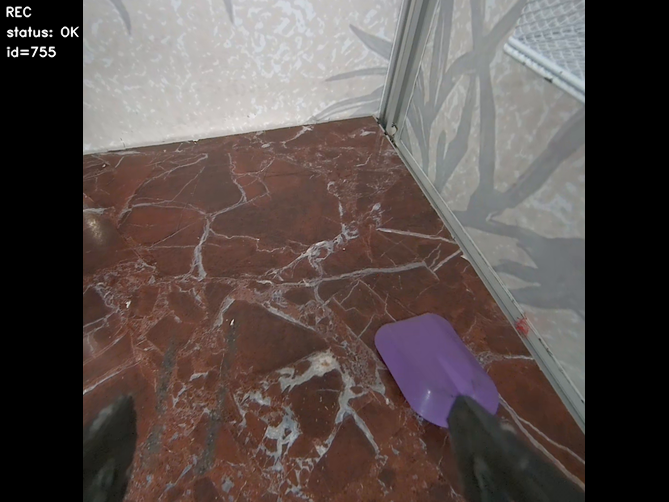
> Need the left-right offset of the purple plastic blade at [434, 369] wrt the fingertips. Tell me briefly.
From here, 0.114 meters right.
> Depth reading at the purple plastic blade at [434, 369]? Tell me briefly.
That's 0.242 meters.
